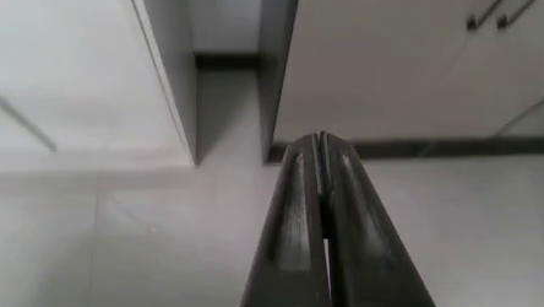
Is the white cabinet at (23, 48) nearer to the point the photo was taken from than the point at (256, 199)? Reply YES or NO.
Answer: YES
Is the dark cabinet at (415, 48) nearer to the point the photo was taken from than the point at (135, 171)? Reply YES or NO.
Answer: YES
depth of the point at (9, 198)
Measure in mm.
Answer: 1064 mm
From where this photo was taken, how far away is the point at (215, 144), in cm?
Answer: 116.6 cm
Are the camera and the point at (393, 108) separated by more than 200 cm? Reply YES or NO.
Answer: NO
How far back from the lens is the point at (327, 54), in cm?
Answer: 66.5 cm
